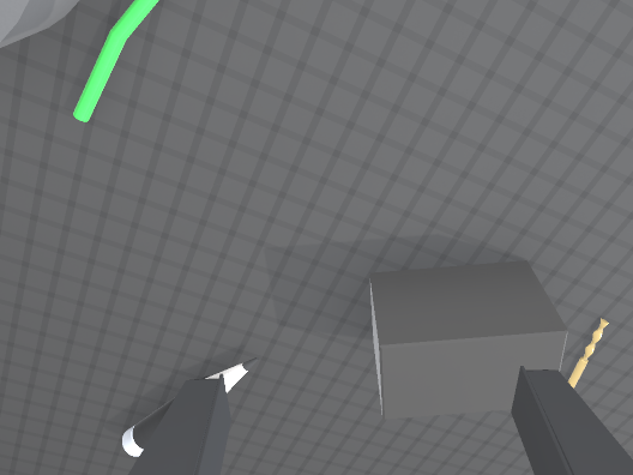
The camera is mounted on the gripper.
farther from lens, the block at (460,336) or point (172,380) ... point (172,380)
point (124,190) observed depth ... 24.7 cm
depth of point (351,76) ... 21.7 cm
closer to viewer point (301,296) vs point (103,162) ... point (103,162)
